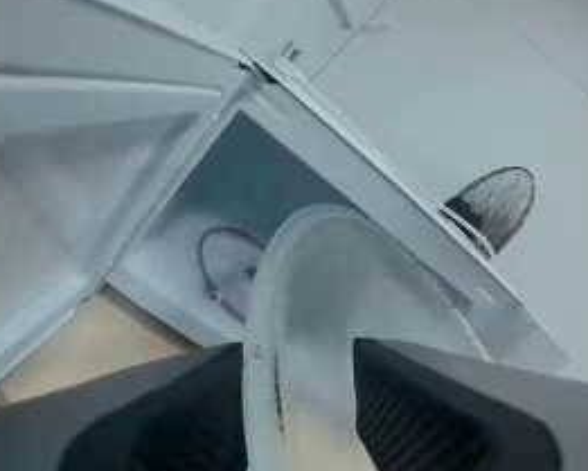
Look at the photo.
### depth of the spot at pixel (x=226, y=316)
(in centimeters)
The depth is 34.3 cm.

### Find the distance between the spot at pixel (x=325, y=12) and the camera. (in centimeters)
Estimated at 152.2 cm.

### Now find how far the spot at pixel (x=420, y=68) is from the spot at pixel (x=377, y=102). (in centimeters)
It comes to 32.7 cm.

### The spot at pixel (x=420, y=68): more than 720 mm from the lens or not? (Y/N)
Y

